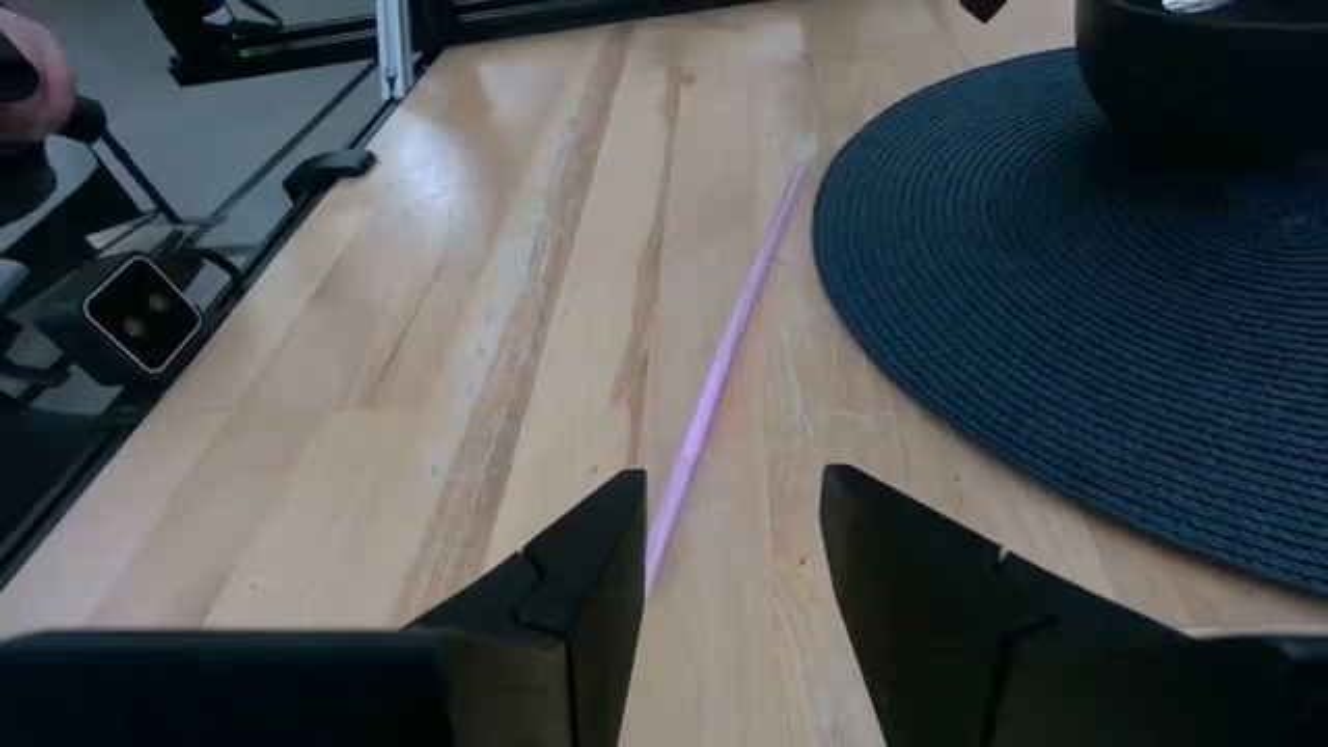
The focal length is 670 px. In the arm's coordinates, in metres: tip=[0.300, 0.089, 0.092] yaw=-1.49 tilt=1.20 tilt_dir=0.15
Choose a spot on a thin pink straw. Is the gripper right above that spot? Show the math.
Thin pink straw: pixel (671, 505)
Spot straight below the gripper: (775, 724)
Gap right in the image ~ -0.026 m
Gap up in the image ~ 0.071 m
Image right, in the arm's axes = (cos(yaw), sin(yaw)) = (cos(-1.49), sin(-1.49)) = (0.081, -0.997)
Image up, in the arm's axes = (-sin(yaw), cos(yaw)) = (0.997, 0.081)
Move = gap right * image right + gap up * image up = -0.026 * (0.081, -0.997) + 0.071 * (0.997, 0.081) = (0.069, 0.032) m
New position = tip + move = (0.300, 0.089) + (0.069, 0.032) = (0.369, 0.121) m
Length of the move = sqrt(0.069**2 + 0.032**2) = 0.076 m
Lined up (within 0.02 m)? 0.076 >= 0.02, so no
